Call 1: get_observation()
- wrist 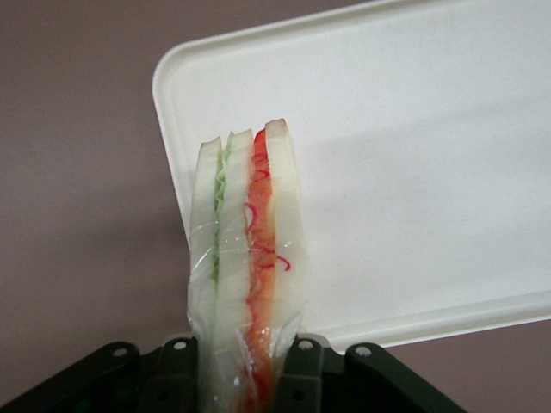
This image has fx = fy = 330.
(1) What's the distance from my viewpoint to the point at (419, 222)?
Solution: 27.4 cm.
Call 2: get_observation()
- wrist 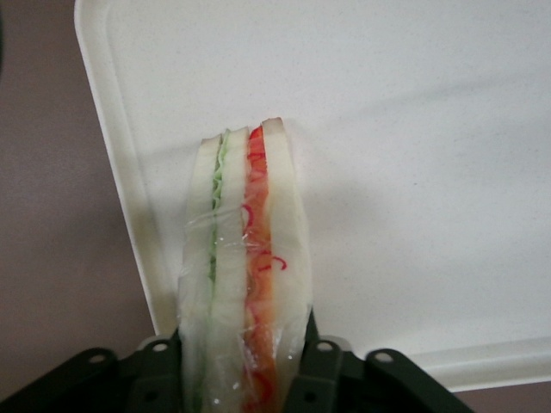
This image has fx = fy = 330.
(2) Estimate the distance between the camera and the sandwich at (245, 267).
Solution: 12.5 cm.
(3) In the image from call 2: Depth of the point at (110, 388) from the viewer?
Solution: 10.3 cm.
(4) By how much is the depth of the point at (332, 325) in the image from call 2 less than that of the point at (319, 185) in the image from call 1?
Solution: 6.9 cm.
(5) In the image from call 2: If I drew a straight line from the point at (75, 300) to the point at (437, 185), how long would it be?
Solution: 23.3 cm.
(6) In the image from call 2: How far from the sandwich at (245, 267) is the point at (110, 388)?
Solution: 5.7 cm.
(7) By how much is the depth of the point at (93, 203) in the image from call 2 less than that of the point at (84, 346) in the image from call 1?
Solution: 9.7 cm.
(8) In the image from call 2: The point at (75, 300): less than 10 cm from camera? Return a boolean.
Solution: False
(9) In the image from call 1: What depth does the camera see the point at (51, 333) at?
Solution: 29.9 cm.
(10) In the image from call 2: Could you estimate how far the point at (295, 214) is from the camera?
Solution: 14.1 cm.
